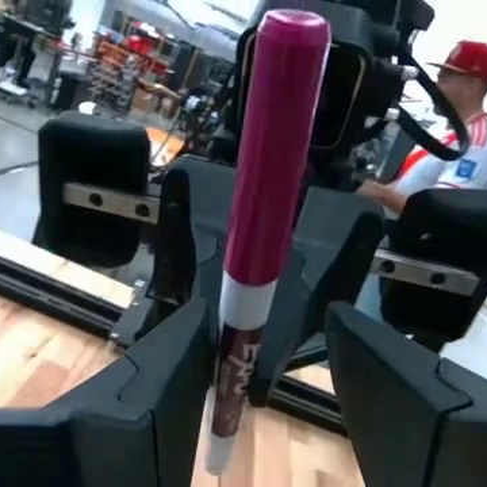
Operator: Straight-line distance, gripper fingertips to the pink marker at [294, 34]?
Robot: It's 6.8 cm.
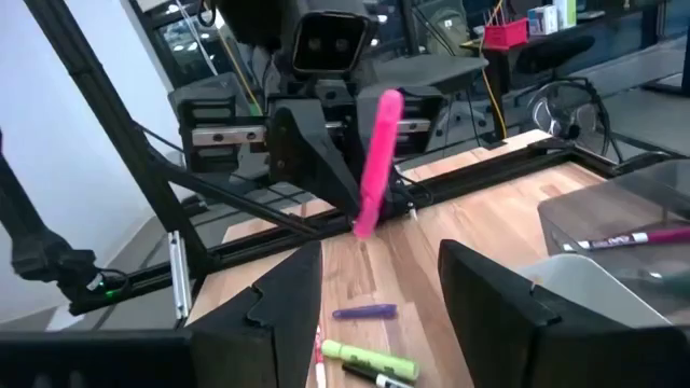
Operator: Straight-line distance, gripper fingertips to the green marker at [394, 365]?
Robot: It's 30.8 cm.
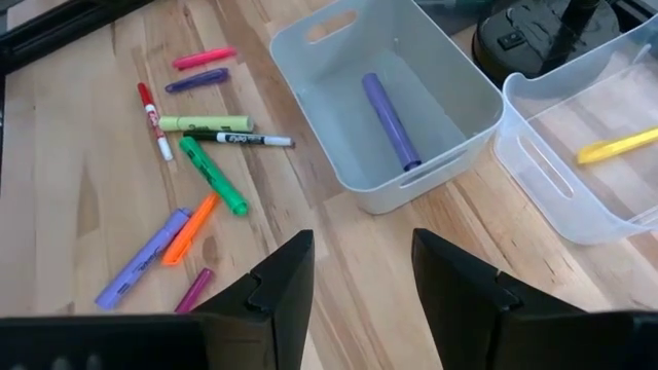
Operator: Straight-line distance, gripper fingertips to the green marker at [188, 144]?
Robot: It's 32.3 cm.
